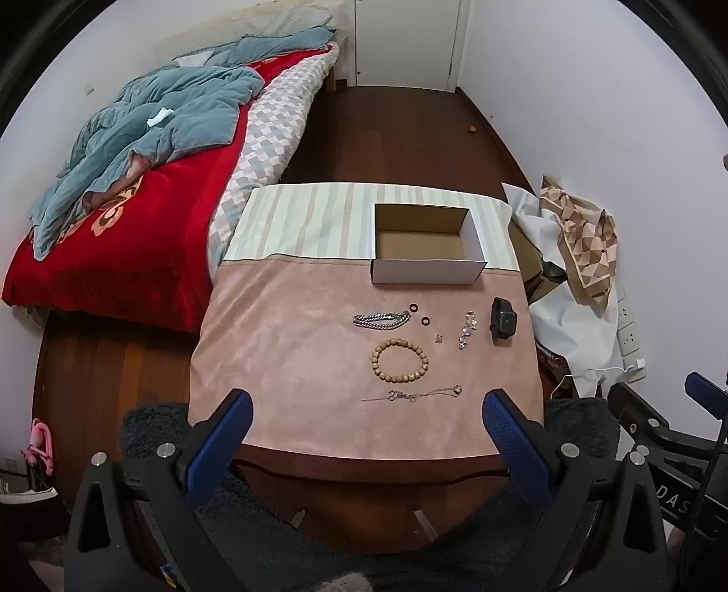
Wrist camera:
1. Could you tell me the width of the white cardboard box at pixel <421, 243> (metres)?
approximately 0.198 m
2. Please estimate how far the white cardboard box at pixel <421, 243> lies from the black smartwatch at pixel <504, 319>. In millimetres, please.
approximately 209 mm
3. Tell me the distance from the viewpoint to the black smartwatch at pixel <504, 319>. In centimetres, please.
approximately 39.2 cm
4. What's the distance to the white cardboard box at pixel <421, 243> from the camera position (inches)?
approximately 19.9 in
